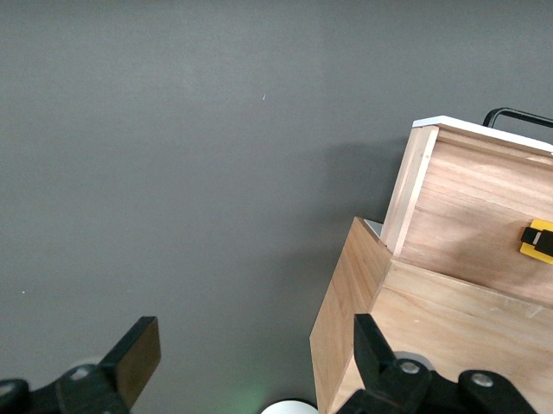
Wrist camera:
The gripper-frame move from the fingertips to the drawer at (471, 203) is 11 inches to the right, 2 inches up and 11 inches forward.
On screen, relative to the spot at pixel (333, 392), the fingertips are higher.
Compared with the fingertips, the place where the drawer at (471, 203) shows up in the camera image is higher.
